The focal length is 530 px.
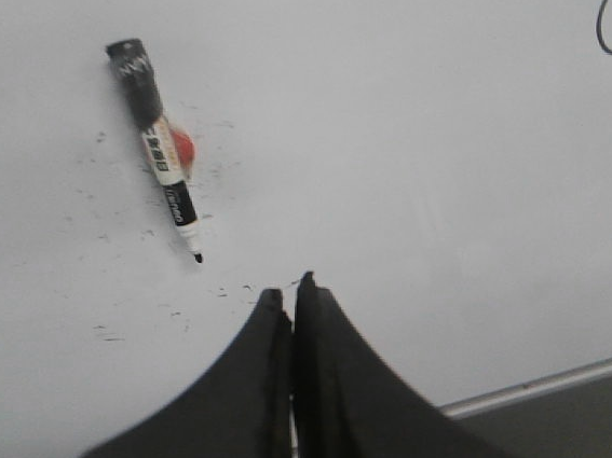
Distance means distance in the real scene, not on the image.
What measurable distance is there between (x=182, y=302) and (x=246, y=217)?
3.08 inches

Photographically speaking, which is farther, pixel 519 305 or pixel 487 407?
pixel 487 407

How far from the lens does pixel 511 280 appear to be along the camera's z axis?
0.42 metres

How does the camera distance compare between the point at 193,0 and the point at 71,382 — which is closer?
the point at 193,0

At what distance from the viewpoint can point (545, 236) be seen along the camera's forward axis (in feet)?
1.33

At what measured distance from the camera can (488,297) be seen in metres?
0.42

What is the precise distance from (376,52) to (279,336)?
26.6cm

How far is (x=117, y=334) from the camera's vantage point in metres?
0.38

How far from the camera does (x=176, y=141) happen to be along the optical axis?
315 mm

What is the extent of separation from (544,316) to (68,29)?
40.0cm

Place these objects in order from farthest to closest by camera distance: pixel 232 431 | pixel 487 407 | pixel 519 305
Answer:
pixel 487 407
pixel 519 305
pixel 232 431

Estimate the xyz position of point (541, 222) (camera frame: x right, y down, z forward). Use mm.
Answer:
(175, -5, 400)

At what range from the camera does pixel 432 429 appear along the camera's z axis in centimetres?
6.9

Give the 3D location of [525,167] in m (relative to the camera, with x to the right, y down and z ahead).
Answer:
(0.156, -0.044, 0.380)

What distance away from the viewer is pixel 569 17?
1.120ft

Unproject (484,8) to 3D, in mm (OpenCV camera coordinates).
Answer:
(111, -138, 329)

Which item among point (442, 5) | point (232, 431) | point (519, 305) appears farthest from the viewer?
point (519, 305)

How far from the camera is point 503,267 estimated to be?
41.1cm

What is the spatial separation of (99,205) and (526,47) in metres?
0.29

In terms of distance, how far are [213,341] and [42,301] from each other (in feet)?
0.39

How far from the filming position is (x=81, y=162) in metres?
0.33

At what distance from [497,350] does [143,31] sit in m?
0.36

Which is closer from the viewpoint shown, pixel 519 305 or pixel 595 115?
pixel 595 115
